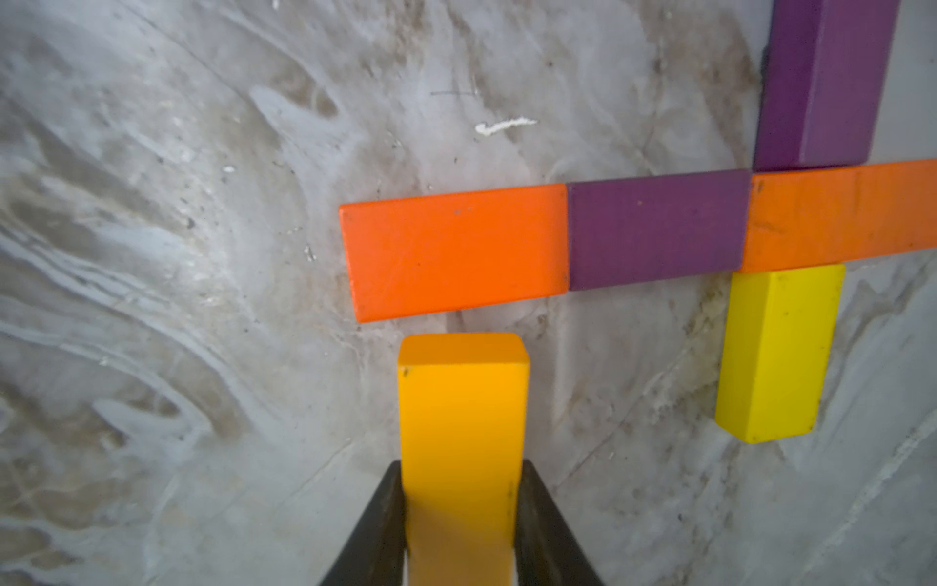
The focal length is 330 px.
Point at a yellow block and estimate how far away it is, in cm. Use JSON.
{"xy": [781, 349], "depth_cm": 11.3}
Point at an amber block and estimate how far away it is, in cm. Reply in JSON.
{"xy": [461, 406], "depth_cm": 7.4}
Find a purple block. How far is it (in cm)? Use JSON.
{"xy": [826, 81], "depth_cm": 9.4}
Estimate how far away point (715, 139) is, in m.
0.108
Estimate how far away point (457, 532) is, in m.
0.082
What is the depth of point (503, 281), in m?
0.091
